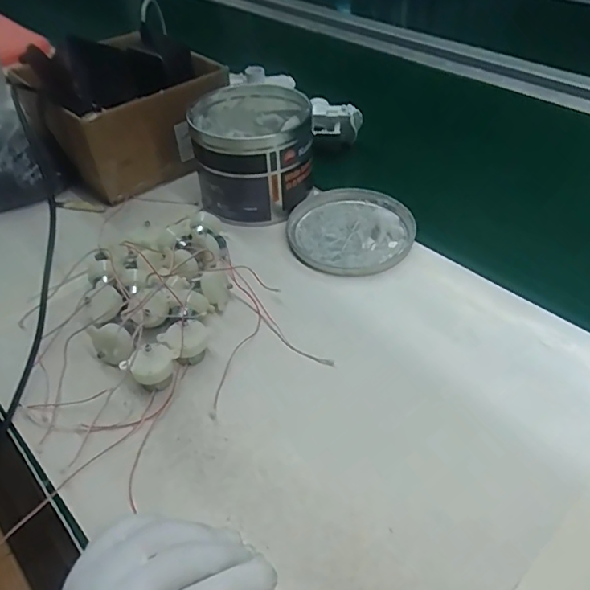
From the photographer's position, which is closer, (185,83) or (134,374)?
(134,374)

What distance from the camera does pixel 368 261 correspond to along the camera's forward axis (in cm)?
49.5

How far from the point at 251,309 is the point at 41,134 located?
33.2 cm

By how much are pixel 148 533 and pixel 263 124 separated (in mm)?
459

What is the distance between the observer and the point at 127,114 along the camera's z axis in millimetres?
528

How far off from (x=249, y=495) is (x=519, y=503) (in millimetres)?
175

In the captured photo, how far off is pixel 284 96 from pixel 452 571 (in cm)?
46.5

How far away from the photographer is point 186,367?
1.337ft

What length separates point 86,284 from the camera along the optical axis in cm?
48.0

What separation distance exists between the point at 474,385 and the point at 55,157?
49.1 cm

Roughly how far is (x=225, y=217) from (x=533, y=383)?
0.33 m

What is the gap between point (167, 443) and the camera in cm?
36.1

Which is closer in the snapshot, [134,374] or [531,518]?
[531,518]

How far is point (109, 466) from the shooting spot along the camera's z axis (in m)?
0.35

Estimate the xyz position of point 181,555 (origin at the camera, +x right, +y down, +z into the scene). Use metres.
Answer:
(-0.062, 0.142, 0.273)

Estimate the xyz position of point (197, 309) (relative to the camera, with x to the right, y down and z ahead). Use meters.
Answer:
(-0.083, 0.013, 0.429)

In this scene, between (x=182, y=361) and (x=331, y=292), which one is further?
(x=331, y=292)

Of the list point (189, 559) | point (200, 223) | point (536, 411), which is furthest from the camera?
point (200, 223)

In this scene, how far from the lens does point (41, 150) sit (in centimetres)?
56.6

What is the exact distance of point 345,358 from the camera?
0.41 meters

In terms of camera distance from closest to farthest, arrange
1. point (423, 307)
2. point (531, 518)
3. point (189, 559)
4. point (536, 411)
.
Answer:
1. point (189, 559)
2. point (531, 518)
3. point (536, 411)
4. point (423, 307)

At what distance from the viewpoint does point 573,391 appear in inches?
14.89

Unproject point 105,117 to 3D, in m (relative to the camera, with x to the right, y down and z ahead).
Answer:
(-0.193, -0.181, 0.512)
